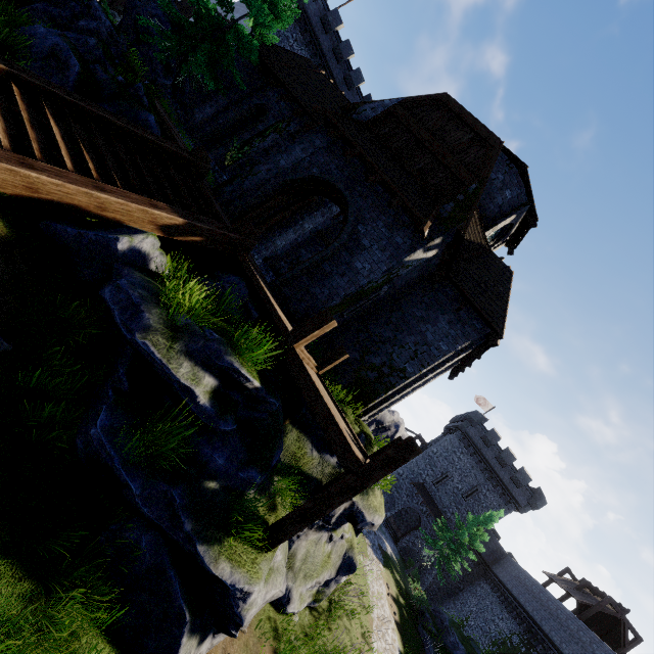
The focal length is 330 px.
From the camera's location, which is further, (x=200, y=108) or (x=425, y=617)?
(x=425, y=617)

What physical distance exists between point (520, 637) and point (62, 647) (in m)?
36.5

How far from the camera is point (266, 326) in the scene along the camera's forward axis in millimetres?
8922

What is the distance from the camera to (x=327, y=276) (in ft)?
33.2

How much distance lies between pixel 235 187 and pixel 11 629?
11.7 metres

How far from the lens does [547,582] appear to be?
31.0 meters

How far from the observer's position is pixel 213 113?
17375 millimetres

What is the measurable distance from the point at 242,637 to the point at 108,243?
26.1ft

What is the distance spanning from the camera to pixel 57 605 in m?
3.79

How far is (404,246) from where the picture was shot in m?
10.0

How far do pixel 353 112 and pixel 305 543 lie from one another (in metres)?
14.3

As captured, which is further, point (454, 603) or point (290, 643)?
point (454, 603)

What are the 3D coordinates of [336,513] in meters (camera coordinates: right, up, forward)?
(0.27, -5.17, 9.06)

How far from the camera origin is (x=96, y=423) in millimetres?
4289

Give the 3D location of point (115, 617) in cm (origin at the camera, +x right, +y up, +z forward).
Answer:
(-277, -381, 429)

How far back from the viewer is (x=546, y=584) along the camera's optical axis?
30938 millimetres

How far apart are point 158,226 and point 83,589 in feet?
18.5

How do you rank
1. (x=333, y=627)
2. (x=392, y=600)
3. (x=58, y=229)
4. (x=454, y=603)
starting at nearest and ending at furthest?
1. (x=58, y=229)
2. (x=333, y=627)
3. (x=392, y=600)
4. (x=454, y=603)

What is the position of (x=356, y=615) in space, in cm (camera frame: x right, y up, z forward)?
(114, -1129, 1279)

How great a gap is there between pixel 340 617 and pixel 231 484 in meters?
8.97

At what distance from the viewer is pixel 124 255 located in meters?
5.18

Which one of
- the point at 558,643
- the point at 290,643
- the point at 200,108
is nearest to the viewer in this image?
the point at 290,643

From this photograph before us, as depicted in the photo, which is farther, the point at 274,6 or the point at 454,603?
the point at 454,603
